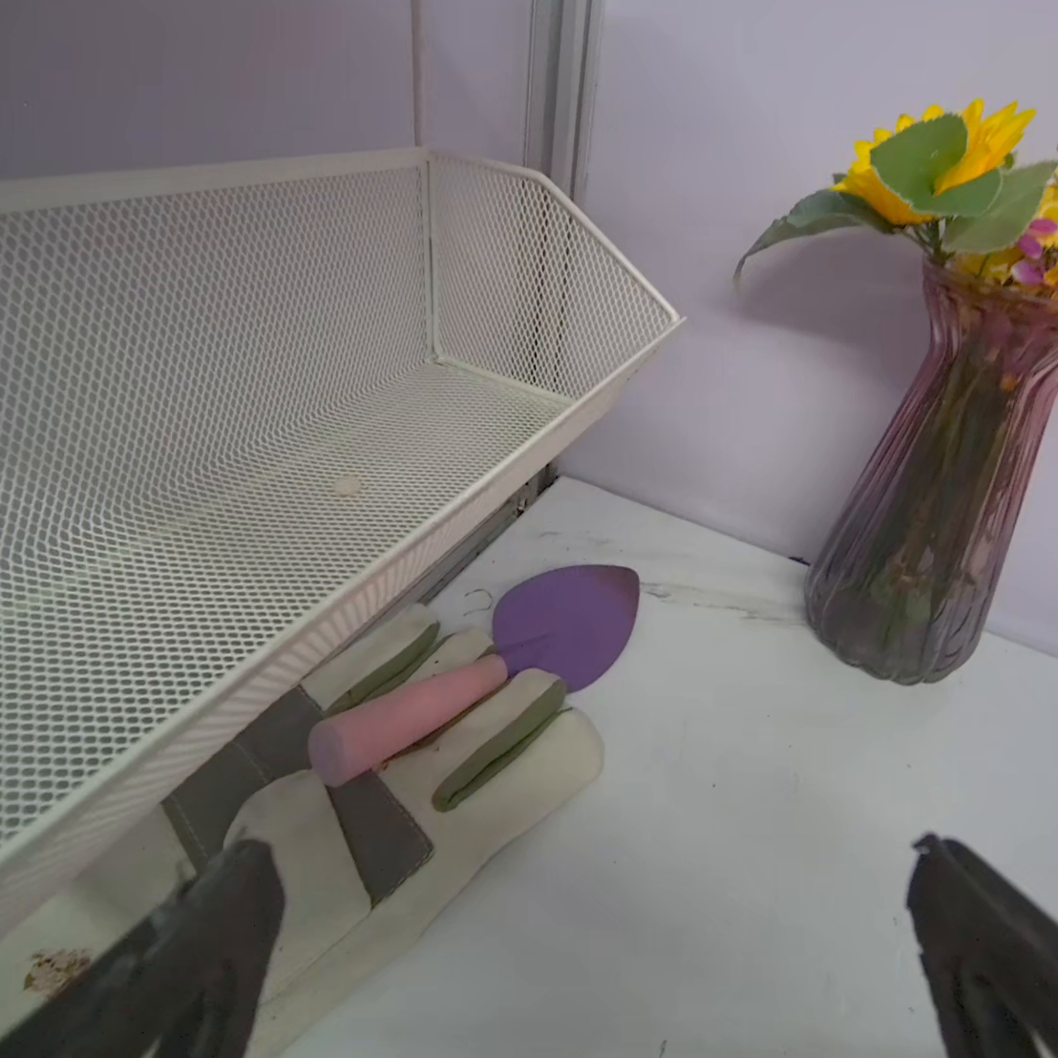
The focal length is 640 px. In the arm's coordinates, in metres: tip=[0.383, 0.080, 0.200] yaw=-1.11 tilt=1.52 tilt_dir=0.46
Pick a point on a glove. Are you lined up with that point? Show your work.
Glove: pixel (317, 842)
Going straight down, the gripper lands: below the image
Gap right in the image ≈ -0.102 m
Gap up in the image ≈ 0.112 m
Image right, in the arm's axes = (cos(yaw), sin(yaw)) = (cos(-1.11), sin(-1.11)) = (0.445, -0.896)
Image up, in the arm's axes = (-sin(yaw), cos(yaw)) = (0.896, 0.445)
Move = gap right × image right + gap up × image up = -0.102 × (0.445, -0.896) + 0.112 × (0.896, 0.445) = (0.055, 0.141) m
Goal = tip + move = (0.383, 0.080) + (0.055, 0.141) = (0.438, 0.221) m
Length of the move = √(0.055² + 0.141²) = 0.151 m
Lined up (within 0.02 m)? 0.151 ≥ 0.02, so no
